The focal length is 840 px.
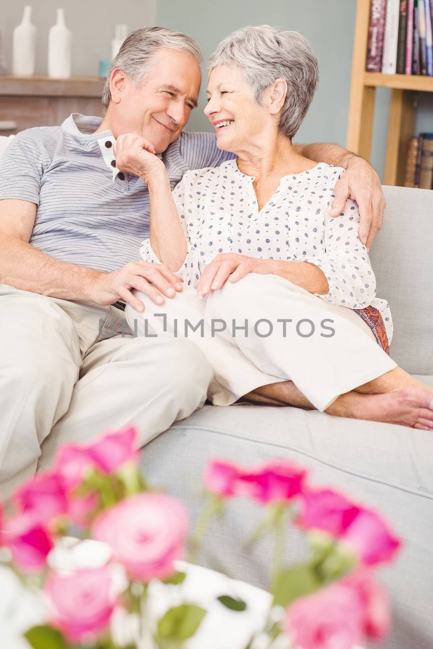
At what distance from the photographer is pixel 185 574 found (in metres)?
0.62

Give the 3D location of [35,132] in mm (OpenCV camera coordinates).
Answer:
(-431, -459, 2004)

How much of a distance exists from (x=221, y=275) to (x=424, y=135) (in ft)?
6.37

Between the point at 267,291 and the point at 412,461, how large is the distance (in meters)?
0.41

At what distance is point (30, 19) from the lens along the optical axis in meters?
3.80

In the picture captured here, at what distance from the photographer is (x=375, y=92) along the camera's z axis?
3176mm

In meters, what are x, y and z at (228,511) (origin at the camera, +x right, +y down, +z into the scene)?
(0.02, 0.31, 1.39)

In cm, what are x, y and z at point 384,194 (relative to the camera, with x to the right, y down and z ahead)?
(39, -30, 194)

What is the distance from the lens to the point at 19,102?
11.2ft

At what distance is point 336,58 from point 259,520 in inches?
109

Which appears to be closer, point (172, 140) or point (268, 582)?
point (268, 582)

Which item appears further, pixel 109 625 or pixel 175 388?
pixel 175 388

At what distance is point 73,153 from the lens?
198cm

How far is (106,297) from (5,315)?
203mm

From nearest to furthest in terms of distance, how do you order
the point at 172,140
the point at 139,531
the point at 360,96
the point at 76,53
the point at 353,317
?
1. the point at 139,531
2. the point at 353,317
3. the point at 172,140
4. the point at 360,96
5. the point at 76,53

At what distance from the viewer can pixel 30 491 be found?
57 cm

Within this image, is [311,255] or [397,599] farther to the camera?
[311,255]

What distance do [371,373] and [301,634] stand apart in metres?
1.03

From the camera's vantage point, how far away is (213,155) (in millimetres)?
2104

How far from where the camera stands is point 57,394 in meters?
1.42

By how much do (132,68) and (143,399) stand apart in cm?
95

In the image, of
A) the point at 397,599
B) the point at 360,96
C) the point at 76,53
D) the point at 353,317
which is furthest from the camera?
the point at 76,53

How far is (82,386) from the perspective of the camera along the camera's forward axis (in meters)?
1.52
